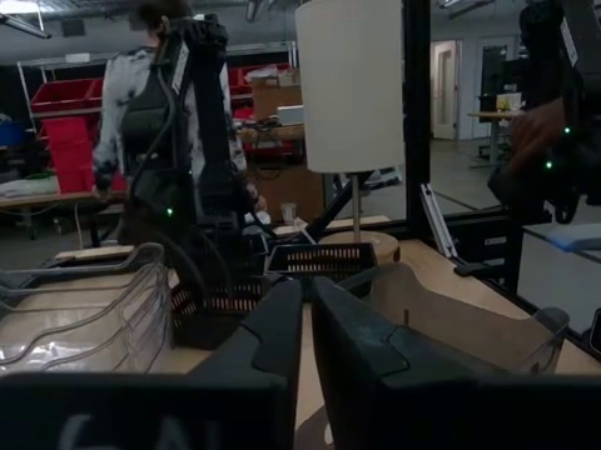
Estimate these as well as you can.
At what distance from the camera does the spot at pixel (423, 233) appear (m)? Return JSON.
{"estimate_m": 0.82}
Calculate the distance from the spot at pixel (100, 51) to the spot at pixel (357, 241). Use m. Return JSON.
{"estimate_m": 4.66}
What depth does the camera see the spot at pixel (357, 241) at (m)? Return JSON.
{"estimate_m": 0.73}
The spot at pixel (507, 28) and the spot at pixel (254, 360): distance (m)? Return JSON.
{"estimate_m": 5.59}
